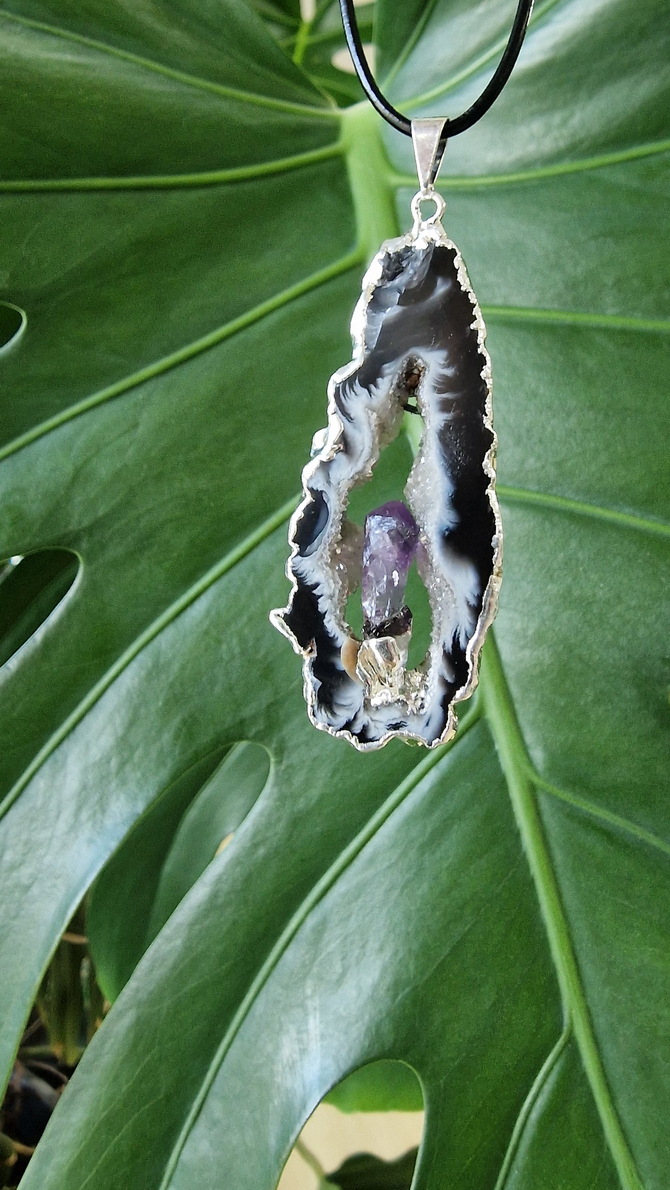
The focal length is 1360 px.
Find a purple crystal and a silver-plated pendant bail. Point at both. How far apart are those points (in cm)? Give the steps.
Purple crystal: pixel (387, 561), depth ≈ 14.1 cm
Silver-plated pendant bail: pixel (429, 150), depth ≈ 14.4 cm
Difference across the image ≈ 4.4 cm
Depth difference = 14.4 - 14.1 = 0.3 cm
Total distance = sqrt(difference across the image^2 + depth difference^2) = sqrt(4.4^2 + 0.3^2) = 4.4 cm
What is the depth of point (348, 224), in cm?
16.9
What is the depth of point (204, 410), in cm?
16.4
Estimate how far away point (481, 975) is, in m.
0.152
